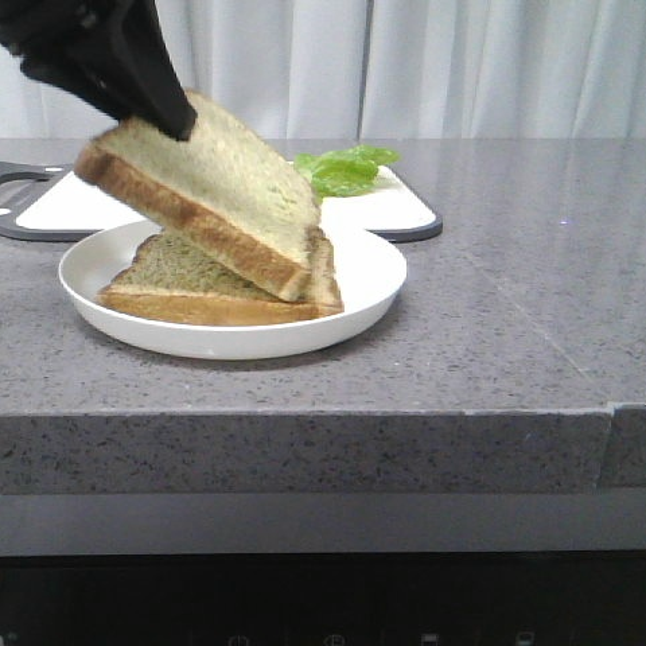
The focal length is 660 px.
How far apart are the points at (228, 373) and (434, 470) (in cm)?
9.4
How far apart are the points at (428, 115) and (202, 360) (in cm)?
67.9
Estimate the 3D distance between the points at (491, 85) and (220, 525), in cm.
71.6
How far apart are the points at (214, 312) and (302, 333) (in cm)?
4.6
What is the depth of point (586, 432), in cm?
26.2
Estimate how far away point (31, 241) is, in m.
0.449
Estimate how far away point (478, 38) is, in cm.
83.1
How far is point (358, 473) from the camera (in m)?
0.269
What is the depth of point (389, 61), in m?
0.806
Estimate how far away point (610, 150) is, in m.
0.850
